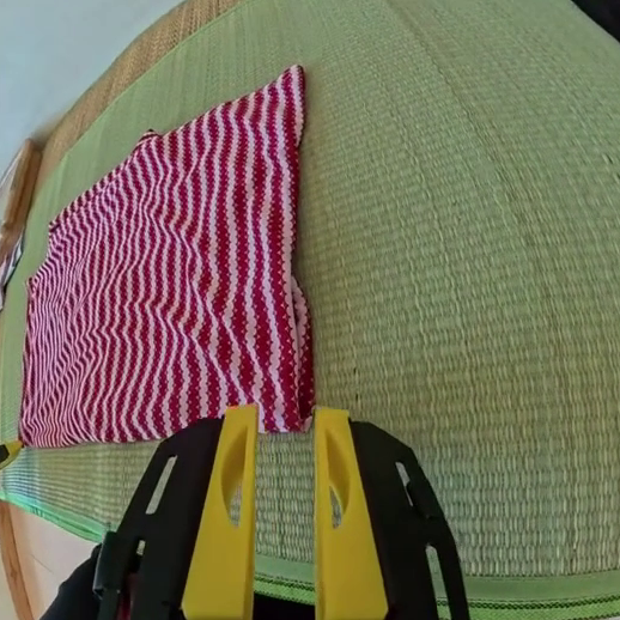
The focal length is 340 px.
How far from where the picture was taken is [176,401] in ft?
0.69

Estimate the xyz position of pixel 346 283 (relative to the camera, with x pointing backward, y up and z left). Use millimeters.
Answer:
(-187, 15, -20)

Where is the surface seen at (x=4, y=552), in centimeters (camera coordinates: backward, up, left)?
(-144.9, -167.3, 245.3)

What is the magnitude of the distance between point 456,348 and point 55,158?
2.990ft

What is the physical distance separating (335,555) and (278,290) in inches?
6.05

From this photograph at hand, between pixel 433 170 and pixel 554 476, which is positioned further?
pixel 433 170

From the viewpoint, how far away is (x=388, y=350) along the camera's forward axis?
0.16m

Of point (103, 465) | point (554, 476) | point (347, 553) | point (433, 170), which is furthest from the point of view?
point (103, 465)

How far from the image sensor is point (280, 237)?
0.21m

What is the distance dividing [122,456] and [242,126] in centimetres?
29.1

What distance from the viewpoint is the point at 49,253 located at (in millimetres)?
425

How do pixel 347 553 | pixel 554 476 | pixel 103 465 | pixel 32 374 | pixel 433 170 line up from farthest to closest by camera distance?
pixel 32 374
pixel 103 465
pixel 433 170
pixel 554 476
pixel 347 553

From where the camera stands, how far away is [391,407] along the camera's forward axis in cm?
15.4

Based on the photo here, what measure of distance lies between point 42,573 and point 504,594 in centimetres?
268.0

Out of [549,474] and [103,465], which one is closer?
[549,474]

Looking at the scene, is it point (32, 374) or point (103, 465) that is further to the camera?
point (32, 374)

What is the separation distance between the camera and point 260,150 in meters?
0.24

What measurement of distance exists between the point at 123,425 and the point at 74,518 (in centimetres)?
16.3

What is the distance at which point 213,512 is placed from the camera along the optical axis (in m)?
0.07

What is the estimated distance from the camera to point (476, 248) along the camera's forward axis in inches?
6.28

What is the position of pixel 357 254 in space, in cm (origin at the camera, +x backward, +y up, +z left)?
(-18.9, 3.1, -2.6)

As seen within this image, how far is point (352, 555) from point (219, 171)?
26.8cm

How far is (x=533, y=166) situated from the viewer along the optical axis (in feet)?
0.52
